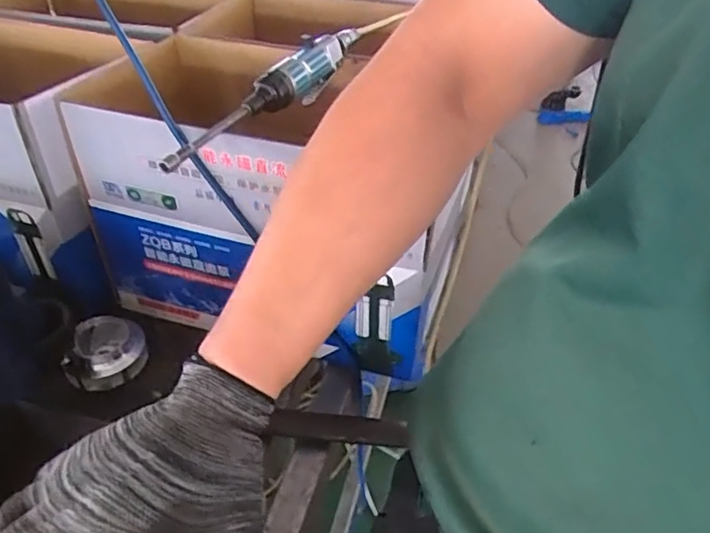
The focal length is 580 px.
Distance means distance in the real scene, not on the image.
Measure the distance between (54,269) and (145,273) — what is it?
0.111 meters

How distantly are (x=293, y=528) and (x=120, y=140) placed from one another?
0.430 m

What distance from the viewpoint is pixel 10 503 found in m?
0.324

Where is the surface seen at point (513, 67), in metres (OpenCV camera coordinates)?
(0.090, -0.113, 0.327)

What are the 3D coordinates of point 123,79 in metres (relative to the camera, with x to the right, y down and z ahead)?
(-0.259, -0.209, 0.646)

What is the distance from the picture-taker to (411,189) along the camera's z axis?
350 mm

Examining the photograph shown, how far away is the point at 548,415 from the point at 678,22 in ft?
0.535

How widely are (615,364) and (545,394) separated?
0.039 m

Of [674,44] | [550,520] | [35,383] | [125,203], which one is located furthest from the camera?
[125,203]

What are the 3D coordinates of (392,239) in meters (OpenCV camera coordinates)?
(0.023, -0.017, 0.363)

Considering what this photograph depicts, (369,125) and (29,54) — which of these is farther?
(29,54)

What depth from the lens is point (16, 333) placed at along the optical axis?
23.47 inches

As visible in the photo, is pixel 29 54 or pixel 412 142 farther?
pixel 29 54

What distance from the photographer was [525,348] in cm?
28.6

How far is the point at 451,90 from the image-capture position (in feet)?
1.104

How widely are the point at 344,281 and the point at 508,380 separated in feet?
0.383

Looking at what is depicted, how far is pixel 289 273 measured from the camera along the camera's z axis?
1.152ft

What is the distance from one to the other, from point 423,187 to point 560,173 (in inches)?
75.59

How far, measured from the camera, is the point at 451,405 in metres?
0.335

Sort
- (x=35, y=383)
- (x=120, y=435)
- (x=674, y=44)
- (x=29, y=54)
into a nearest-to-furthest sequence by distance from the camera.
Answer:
(x=674, y=44) → (x=120, y=435) → (x=35, y=383) → (x=29, y=54)

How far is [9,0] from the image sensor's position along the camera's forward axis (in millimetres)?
1178

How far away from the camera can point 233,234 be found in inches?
24.84

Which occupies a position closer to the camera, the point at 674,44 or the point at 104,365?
the point at 674,44
